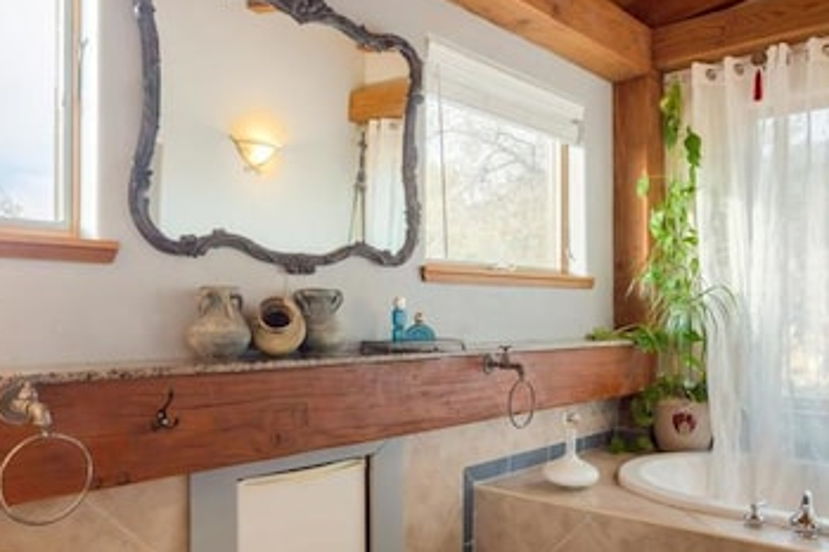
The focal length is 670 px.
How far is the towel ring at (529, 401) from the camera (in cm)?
237.4
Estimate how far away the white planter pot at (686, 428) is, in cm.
290.8
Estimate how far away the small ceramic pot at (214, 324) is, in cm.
158.1
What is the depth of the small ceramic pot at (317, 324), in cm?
180.1
